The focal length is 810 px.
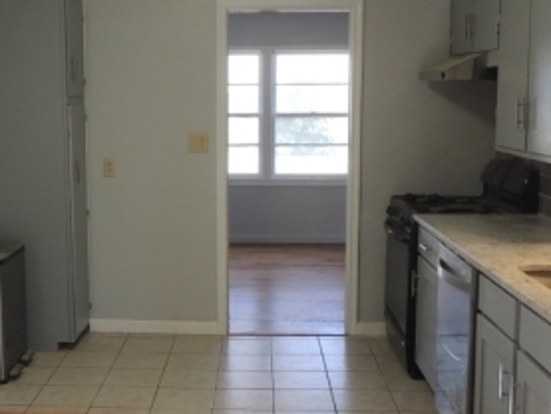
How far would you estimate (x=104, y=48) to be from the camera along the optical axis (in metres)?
4.81

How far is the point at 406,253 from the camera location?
14.1 ft

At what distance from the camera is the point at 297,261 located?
25.1 feet

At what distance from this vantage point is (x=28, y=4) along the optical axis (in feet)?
14.2

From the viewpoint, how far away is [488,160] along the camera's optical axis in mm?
4951

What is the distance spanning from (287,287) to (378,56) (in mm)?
2336

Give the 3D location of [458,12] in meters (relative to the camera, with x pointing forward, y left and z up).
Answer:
(4.67, -1.02, 1.09)

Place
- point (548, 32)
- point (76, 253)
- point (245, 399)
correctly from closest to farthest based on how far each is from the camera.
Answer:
1. point (548, 32)
2. point (245, 399)
3. point (76, 253)

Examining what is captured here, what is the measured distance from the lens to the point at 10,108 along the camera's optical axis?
4403 mm

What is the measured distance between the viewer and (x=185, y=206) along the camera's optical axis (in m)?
4.96

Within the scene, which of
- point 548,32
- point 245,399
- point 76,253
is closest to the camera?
point 548,32

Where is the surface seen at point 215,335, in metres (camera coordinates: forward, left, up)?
(5.06, 0.38, -0.80)

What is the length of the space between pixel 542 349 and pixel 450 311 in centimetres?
101

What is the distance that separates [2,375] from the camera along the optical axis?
4092 mm

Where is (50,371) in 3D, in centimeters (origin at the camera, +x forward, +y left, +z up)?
(433, 122, -89)

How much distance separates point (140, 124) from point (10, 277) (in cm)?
125

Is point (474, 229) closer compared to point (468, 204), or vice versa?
point (474, 229)

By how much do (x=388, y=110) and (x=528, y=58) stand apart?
144cm

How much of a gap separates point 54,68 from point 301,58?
434 cm

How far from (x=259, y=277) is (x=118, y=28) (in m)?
2.83

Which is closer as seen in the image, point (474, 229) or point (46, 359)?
point (474, 229)

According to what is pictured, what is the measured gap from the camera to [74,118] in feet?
15.1
